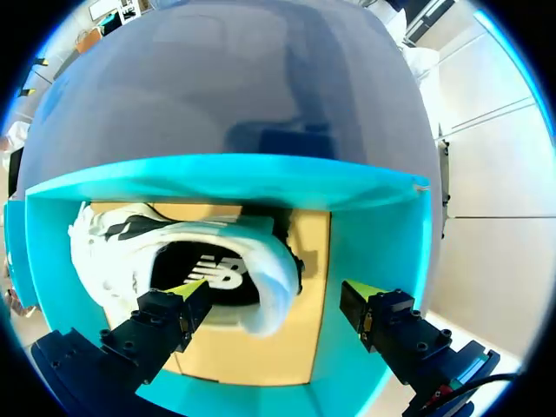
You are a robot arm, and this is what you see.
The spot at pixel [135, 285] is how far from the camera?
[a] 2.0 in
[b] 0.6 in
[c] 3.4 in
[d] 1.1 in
c
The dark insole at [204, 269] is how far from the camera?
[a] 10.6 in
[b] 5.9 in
b
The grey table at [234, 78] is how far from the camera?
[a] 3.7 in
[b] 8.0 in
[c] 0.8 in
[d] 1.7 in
b
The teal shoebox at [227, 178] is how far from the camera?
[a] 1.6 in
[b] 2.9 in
b
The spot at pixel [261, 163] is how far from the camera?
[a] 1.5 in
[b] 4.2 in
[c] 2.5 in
c
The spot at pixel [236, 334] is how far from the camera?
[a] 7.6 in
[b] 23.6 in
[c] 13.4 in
a
